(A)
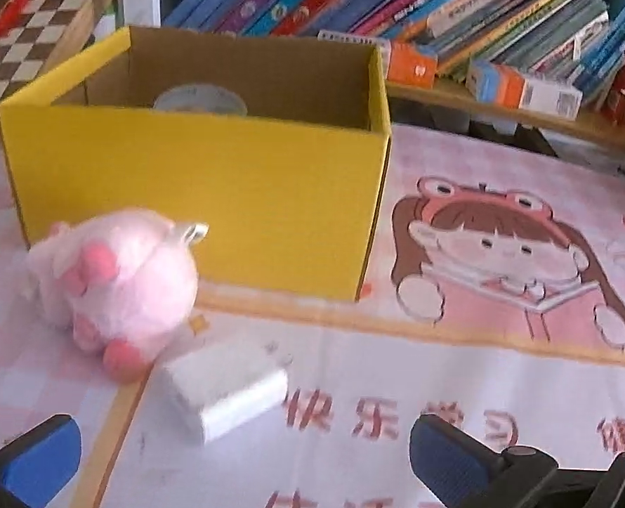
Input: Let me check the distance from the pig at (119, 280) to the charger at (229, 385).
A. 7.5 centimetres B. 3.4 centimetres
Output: A
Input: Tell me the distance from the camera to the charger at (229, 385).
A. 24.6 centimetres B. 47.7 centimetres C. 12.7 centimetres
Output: A
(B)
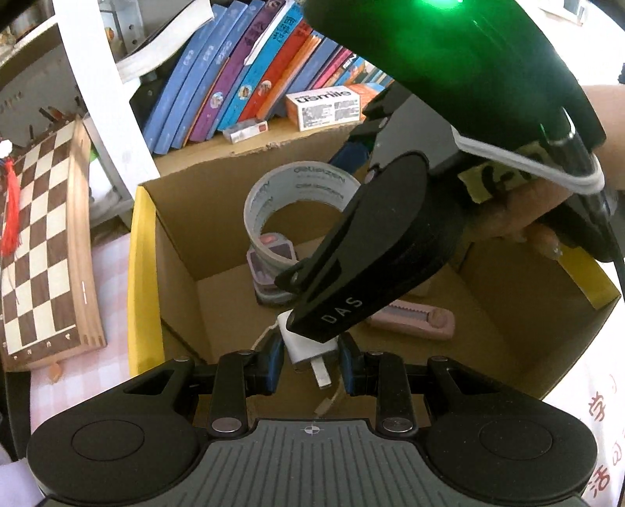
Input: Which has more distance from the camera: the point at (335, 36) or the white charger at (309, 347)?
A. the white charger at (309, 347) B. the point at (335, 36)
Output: A
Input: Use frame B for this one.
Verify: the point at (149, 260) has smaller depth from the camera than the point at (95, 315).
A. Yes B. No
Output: A
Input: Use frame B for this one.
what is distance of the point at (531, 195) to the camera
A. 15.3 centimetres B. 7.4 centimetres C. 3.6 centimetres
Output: B
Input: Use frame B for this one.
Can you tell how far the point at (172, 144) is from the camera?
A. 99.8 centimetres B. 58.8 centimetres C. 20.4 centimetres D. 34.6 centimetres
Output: D
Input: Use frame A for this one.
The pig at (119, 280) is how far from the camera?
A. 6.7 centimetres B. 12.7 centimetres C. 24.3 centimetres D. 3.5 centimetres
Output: C
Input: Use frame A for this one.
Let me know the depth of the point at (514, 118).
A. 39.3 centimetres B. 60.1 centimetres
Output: B
